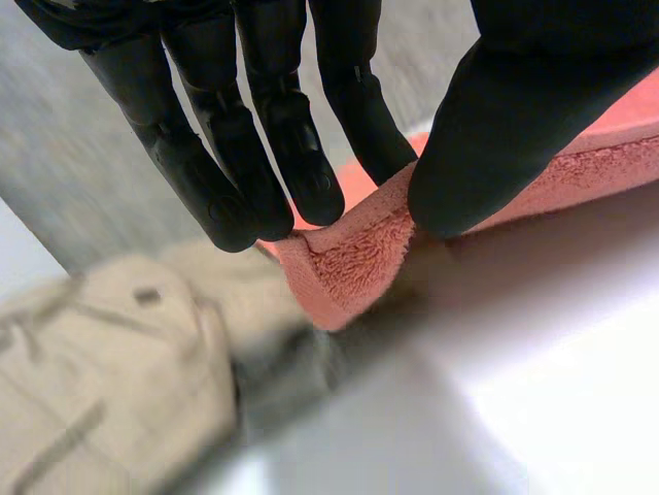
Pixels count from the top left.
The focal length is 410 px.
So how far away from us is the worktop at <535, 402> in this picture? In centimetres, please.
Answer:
17.2 cm.
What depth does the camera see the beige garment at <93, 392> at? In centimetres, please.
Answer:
23.9 cm.
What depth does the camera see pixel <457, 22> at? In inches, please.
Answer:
23.7 in.
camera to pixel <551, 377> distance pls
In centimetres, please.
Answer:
17.7 cm.
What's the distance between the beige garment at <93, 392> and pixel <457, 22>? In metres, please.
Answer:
0.652 m.
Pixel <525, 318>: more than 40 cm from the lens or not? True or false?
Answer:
False.
